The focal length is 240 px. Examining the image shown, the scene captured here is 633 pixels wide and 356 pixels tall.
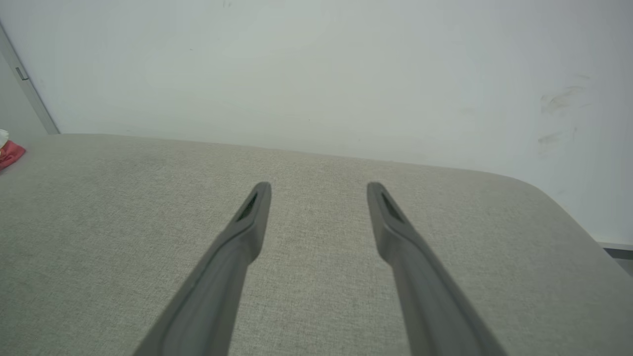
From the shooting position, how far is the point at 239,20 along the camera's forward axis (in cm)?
50.9

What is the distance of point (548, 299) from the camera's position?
9.08 inches

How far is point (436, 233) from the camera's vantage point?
295mm

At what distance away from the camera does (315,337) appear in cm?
19.6

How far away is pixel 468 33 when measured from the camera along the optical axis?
1.535 ft

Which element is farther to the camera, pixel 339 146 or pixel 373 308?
pixel 339 146

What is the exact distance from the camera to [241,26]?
0.52m

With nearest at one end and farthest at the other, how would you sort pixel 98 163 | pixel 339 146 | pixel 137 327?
pixel 137 327, pixel 98 163, pixel 339 146

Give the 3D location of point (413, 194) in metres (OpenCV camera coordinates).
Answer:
(0.148, 0.028, 0.363)

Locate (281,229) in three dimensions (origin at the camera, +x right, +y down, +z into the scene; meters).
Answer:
(-0.040, 0.063, 0.286)

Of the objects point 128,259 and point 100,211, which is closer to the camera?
point 128,259

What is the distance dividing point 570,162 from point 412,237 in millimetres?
778

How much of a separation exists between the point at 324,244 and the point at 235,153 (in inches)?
10.66

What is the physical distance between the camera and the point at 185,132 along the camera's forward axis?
0.68 m

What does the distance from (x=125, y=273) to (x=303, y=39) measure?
504mm

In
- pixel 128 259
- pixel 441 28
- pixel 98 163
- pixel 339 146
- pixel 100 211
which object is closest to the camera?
pixel 128 259

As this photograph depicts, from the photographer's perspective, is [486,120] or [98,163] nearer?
[98,163]

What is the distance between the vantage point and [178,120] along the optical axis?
2.162 ft

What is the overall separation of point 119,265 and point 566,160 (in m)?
0.89

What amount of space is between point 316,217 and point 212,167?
204mm

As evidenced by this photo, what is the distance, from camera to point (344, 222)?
30.1 centimetres

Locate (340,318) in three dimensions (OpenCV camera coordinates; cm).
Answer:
(2.2, 12.4, 20.8)

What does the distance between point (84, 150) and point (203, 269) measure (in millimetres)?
566
